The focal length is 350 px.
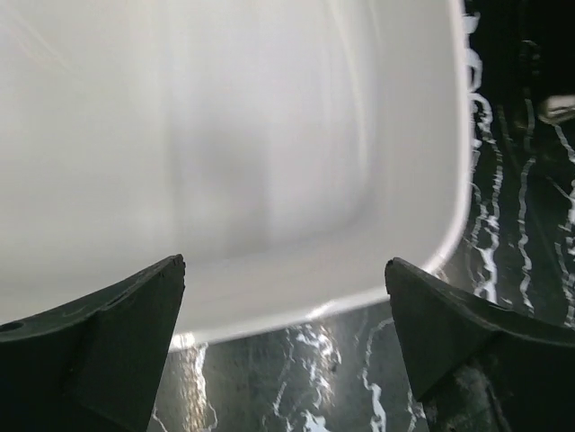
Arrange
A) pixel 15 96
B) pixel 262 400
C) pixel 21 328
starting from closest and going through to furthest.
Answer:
pixel 21 328, pixel 15 96, pixel 262 400

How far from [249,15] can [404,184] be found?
16.7 centimetres

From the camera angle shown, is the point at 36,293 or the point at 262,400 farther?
the point at 262,400

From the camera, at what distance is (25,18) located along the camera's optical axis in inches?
9.15

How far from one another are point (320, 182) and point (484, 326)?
7.99 inches

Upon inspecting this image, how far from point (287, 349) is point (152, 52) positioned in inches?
9.57

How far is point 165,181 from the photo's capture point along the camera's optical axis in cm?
25.3

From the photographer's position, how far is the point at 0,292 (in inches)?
9.41

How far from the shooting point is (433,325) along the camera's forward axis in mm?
102

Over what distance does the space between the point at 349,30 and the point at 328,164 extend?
10.4 cm

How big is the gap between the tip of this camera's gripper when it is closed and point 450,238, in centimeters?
11.5

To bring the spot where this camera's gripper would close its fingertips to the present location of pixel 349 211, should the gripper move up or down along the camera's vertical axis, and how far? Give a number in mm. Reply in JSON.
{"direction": "up", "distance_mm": 25}

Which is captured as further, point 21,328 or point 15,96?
point 15,96

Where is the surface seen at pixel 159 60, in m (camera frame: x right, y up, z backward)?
(-0.092, 0.113, -0.247)

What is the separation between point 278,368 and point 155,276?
0.193 m

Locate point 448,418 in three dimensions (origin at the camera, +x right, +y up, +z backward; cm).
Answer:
(4.2, -5.3, -9.2)

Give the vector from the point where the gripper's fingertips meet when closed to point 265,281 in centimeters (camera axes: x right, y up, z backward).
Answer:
(-1.4, -2.3, -9.0)

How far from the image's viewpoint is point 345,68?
268 millimetres

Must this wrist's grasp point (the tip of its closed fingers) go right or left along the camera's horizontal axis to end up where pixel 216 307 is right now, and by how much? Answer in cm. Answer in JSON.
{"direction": "left", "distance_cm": 4.2}

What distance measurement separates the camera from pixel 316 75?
26.6 centimetres

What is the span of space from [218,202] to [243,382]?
0.462 feet

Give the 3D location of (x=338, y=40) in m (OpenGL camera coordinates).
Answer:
(0.038, 0.137, -0.267)

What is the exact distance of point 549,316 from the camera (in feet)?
1.042

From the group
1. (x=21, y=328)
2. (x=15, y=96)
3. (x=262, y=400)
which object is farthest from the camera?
(x=262, y=400)

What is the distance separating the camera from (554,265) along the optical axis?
0.315 meters

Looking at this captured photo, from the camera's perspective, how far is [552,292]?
316mm
